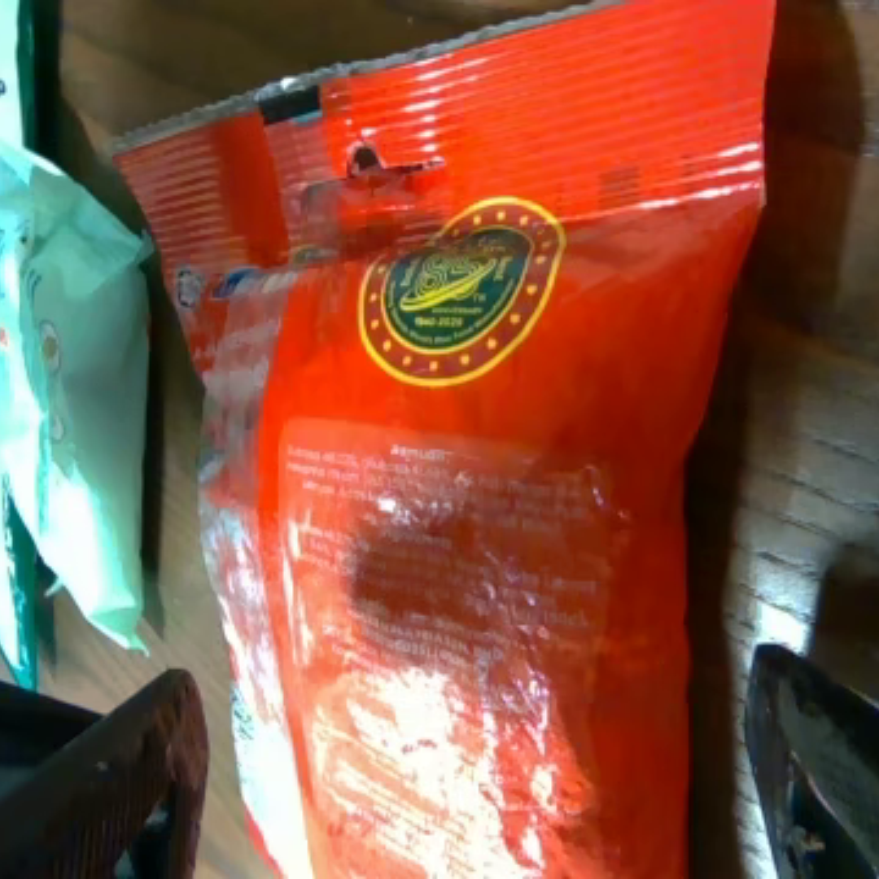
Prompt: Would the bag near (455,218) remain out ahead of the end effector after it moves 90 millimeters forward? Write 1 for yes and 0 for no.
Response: 0

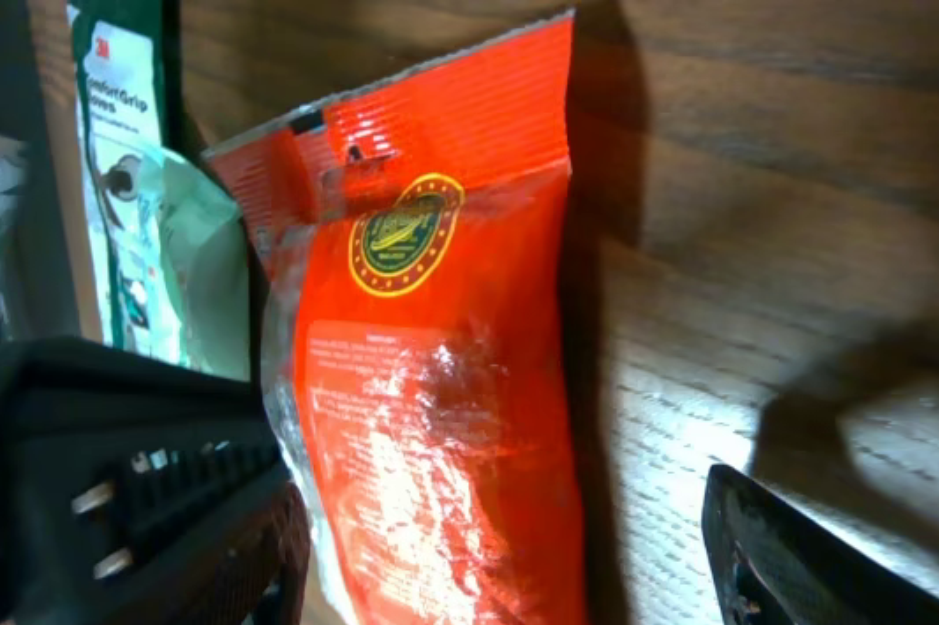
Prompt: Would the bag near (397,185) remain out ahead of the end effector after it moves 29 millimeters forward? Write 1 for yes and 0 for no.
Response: 1

